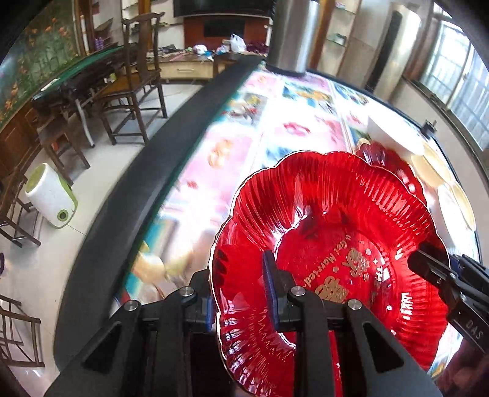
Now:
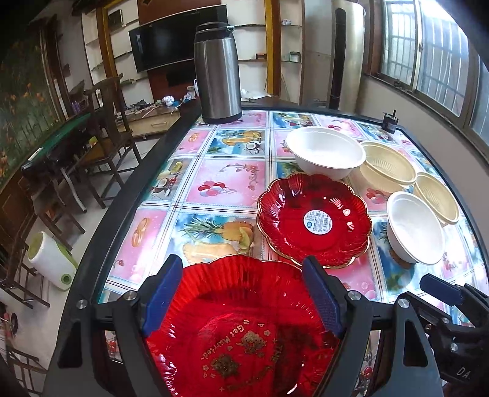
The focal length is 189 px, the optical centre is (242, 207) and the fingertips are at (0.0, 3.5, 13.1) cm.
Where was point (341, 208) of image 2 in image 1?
[405, 183]
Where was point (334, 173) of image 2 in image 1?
[404, 153]
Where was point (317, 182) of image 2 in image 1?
[390, 156]
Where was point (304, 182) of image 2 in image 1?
[383, 152]
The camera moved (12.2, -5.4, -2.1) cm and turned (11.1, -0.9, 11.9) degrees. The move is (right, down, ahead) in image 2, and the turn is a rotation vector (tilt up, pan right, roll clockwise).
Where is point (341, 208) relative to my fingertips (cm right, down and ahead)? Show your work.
In image 1: (405, 183)
Lens distortion: too large to triangulate
Depth ≈ 26.0 cm
Right of the camera ≈ 15.0 cm
Down from the camera ≈ 0.2 cm
From the fingertips = (right, down, depth) - fingertips = (15.0, 0.2, 26.0) - (0.0, 3.5, 13.1) = (15.0, -3.3, 12.9) cm
Would closing now pinch that exact spot? no
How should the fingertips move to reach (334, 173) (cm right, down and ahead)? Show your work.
In image 1: (404, 153)
Lens distortion: too large to triangulate
Depth ≈ 27.1 cm
Right of the camera ≈ 14.6 cm
Down from the camera ≈ -5.3 cm
From the fingertips = (right, down, depth) - fingertips = (14.6, -5.3, 27.1) - (0.0, 3.5, 13.1) = (14.6, -8.8, 14.0) cm
Would closing now pinch that exact spot? no
